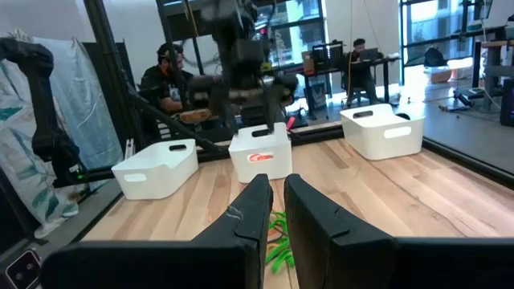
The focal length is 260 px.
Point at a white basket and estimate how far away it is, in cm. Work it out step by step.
Position in the image: (156, 171)
Opposite edges: (122, 189), (196, 152)
Size in pixels = sqrt((196 - 122)^2 + (189 - 152)^2) = 83 px
Physical size: about 19.9 cm
Depth = focal length * physical size / size in pixels = 260 * 19.9 / 83 = 62.3 cm
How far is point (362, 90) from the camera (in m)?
3.562
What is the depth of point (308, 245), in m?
0.075
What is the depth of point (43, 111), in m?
0.632
